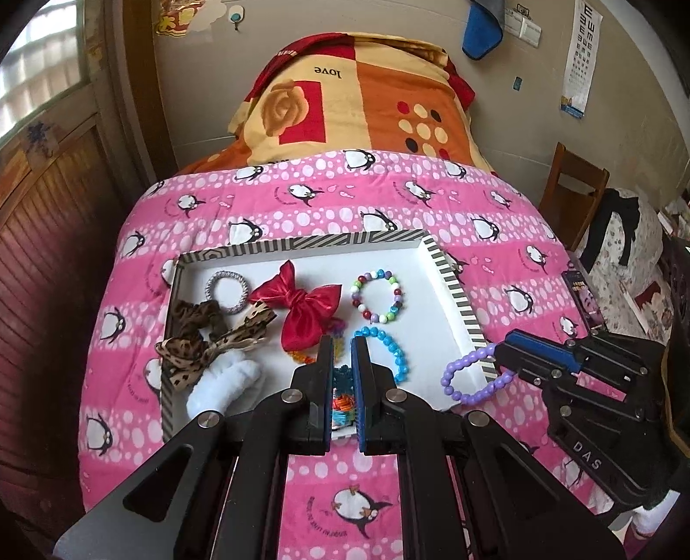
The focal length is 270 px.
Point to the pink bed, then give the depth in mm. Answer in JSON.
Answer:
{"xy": [301, 193], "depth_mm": 400}

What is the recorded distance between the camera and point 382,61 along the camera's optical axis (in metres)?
0.450

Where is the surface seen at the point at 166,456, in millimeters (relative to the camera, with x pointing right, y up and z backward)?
(-47, -47, -47)

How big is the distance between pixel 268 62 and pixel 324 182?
40.3 cm

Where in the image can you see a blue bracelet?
(388, 349)

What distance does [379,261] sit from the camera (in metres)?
0.352

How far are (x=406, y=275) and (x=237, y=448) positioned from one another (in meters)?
0.309

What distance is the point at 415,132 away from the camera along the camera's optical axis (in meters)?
0.478

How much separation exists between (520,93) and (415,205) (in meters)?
0.671

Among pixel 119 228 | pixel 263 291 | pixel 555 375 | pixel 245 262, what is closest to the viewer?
pixel 555 375

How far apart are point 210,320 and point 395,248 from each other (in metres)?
0.254

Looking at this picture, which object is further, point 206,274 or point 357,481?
point 206,274

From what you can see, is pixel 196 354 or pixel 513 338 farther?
pixel 196 354

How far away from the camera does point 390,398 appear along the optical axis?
3.04 inches

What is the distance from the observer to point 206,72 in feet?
1.475

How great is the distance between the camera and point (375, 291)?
0.325 m

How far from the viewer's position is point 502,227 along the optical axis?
1.359 ft

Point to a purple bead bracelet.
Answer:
[470,375]

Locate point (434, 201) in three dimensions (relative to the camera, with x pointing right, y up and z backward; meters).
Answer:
(0.151, 0.132, -0.421)

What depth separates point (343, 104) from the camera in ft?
1.457
